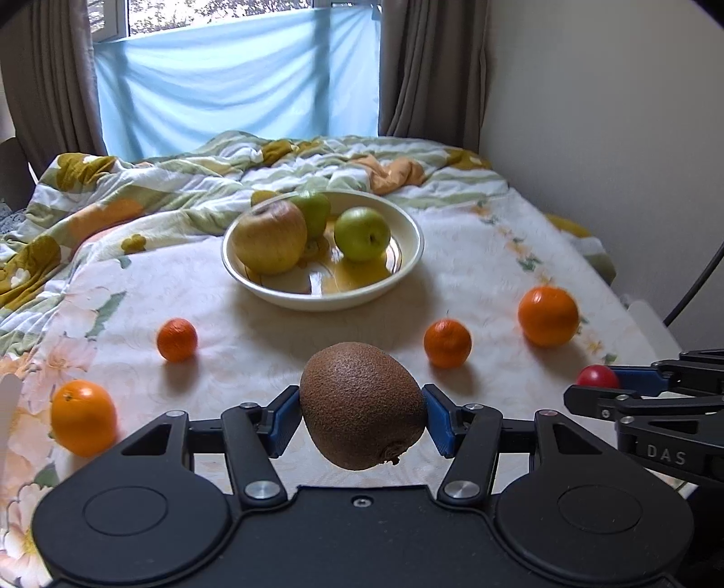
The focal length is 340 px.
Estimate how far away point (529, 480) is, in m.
0.060
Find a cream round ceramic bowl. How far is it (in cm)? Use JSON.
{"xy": [408, 241], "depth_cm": 33.6}
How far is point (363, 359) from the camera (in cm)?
12.9
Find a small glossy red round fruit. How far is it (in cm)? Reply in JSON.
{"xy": [599, 376], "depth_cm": 17.3}
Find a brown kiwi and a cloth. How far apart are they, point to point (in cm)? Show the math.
Brown kiwi: at (363, 405), depth: about 11.6 cm
Cloth: at (431, 54), depth: about 104.8 cm
Gap in the image plane: about 113.0 cm
Depth gap = 104.8 - 11.6 = 93.2 cm
Total distance = sqrt(gap in the image plane^2 + depth gap^2) = sqrt(113.0^2 + 93.2^2) = 146.5 cm
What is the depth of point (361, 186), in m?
0.794
